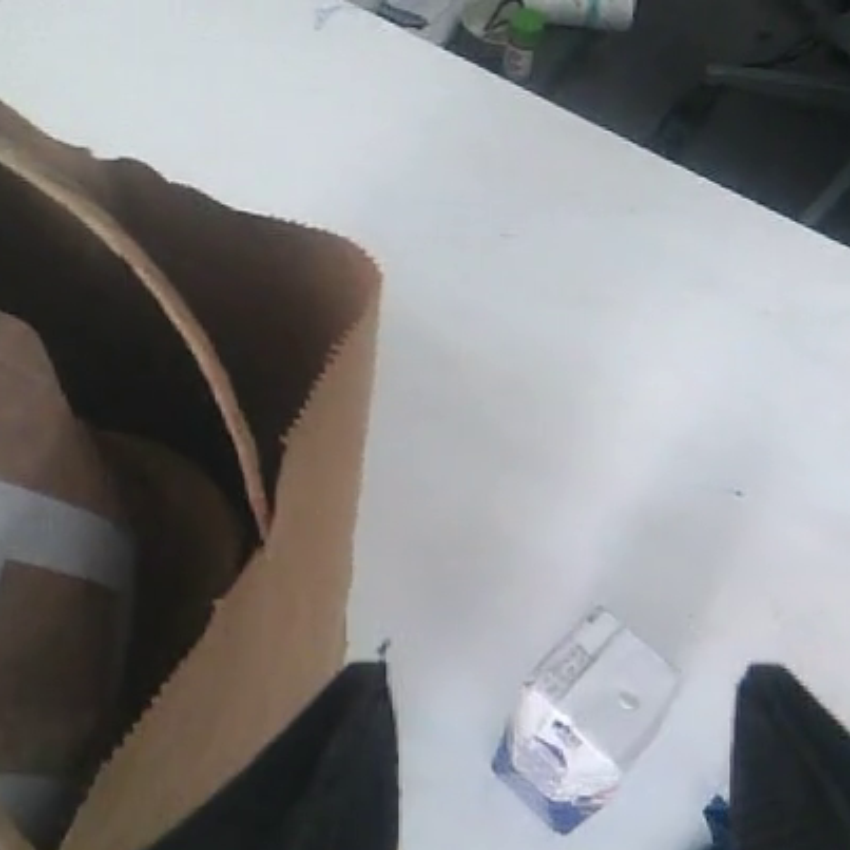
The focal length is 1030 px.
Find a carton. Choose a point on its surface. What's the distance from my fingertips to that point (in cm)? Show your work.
Where the fingertips would meet: at (571, 735), depth ≈ 12.0 cm
Carton: at (591, 724), depth ≈ 35.9 cm
Ahead = object depth − fingertip depth = 35.9 − 12.0 = 23.9 cm
Right of the fingertips ≈ 1.0 cm
Down from the fingertips ≈ 6.0 cm
Total distance = √(ahead² + right² + down²) = √(23.9² + 1.0² + 6.0²) = 24.7 cm
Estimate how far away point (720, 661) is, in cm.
48.9
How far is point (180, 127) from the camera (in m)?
0.614
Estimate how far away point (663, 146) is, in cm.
174.9
